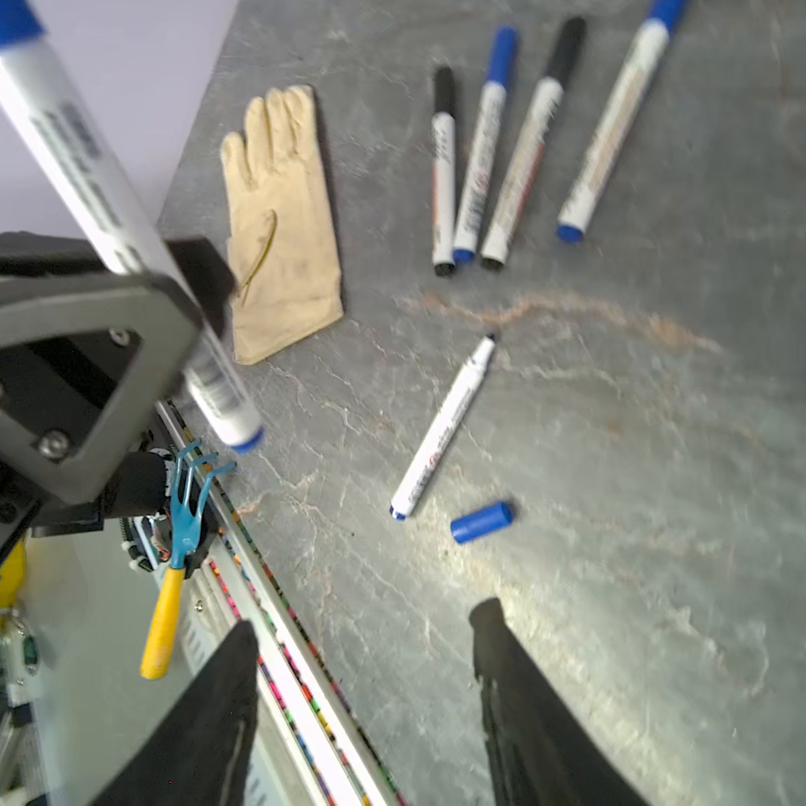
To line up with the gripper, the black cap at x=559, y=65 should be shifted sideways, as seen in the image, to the left.
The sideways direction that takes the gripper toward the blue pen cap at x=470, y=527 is right.
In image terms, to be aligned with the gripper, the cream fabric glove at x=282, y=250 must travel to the right.
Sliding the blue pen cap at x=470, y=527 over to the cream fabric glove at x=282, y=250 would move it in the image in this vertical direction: up.
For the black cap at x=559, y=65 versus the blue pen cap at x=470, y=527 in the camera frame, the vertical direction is up.
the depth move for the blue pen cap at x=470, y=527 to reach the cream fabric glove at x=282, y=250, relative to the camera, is farther
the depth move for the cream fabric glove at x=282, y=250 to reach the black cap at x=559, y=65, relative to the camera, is closer
